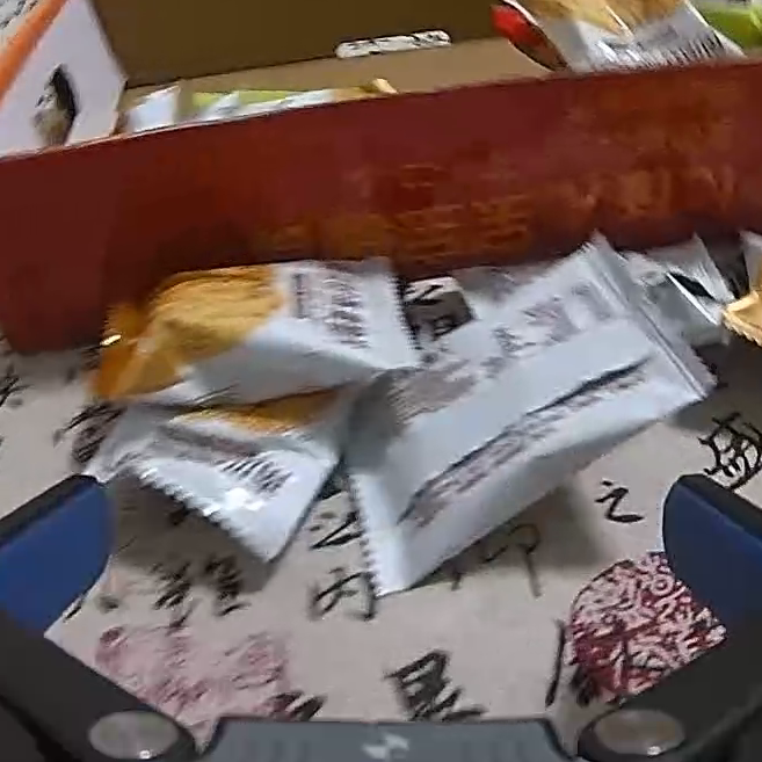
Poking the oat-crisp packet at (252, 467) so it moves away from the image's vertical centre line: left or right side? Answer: right
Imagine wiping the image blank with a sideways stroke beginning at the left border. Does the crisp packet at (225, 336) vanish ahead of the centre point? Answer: yes
